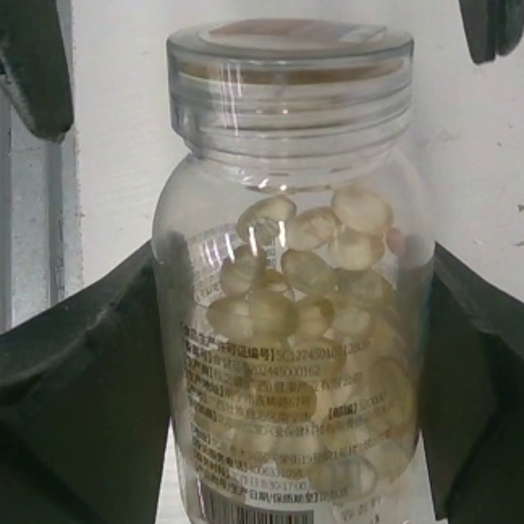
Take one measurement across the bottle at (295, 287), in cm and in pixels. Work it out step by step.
Physical size: about 4.6 cm
Edges: (159, 287), (427, 287)
Size in the image = 427 - 159 = 268 px
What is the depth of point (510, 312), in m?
0.095
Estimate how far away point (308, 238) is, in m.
0.094
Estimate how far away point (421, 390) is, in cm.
12.2
